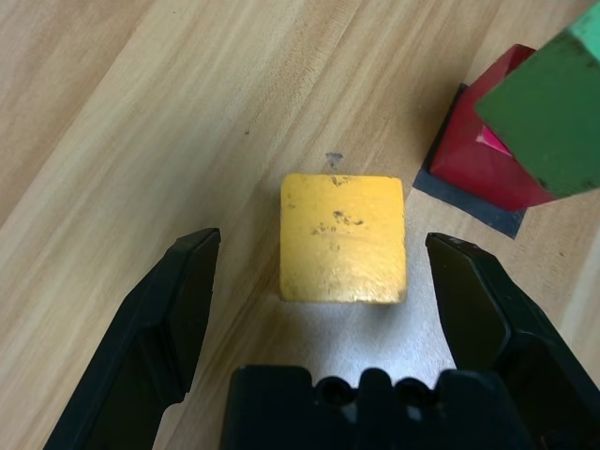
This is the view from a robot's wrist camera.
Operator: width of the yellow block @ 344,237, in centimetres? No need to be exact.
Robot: 4 centimetres
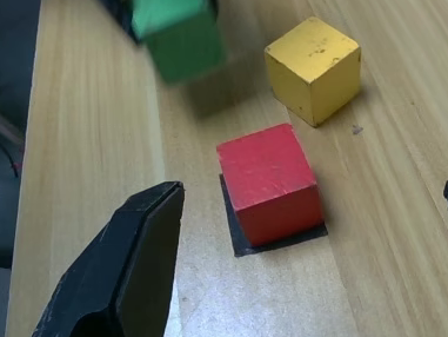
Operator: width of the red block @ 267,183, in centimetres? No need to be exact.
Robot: 4 centimetres
